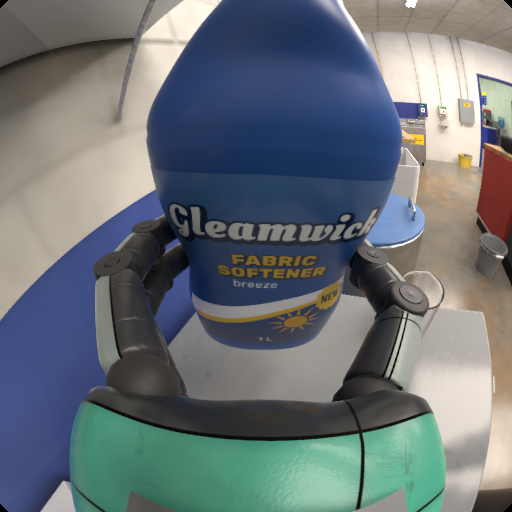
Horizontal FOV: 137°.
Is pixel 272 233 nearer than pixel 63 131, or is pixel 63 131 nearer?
pixel 272 233

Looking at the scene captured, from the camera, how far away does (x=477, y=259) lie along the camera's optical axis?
1.080 m

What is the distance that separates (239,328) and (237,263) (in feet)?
0.202

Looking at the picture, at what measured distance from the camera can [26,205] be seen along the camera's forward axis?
0.164m

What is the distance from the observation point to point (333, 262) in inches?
3.94

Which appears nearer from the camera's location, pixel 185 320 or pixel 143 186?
pixel 143 186

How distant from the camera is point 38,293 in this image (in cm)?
18.9

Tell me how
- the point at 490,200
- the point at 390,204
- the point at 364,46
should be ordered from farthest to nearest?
the point at 490,200, the point at 390,204, the point at 364,46

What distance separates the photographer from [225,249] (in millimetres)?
90

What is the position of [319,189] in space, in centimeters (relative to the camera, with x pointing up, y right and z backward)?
(2.2, 2.1, -6.7)

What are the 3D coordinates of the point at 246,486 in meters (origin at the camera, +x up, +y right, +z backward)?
(-0.030, -0.001, -0.016)

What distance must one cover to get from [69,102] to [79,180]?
134 millimetres

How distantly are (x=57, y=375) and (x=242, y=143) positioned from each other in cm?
41.1

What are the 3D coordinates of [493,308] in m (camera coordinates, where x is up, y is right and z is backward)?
(-0.369, 1.669, -0.803)

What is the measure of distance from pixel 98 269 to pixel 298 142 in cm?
8.2

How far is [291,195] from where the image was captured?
69mm

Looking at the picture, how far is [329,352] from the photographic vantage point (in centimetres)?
29.0

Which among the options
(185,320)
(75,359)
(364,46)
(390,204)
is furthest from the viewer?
(390,204)

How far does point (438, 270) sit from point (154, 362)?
1.909 meters

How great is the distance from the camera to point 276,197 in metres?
0.069

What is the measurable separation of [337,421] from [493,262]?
78.38 inches

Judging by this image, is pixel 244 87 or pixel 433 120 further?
pixel 433 120

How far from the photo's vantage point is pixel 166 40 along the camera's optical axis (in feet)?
0.888
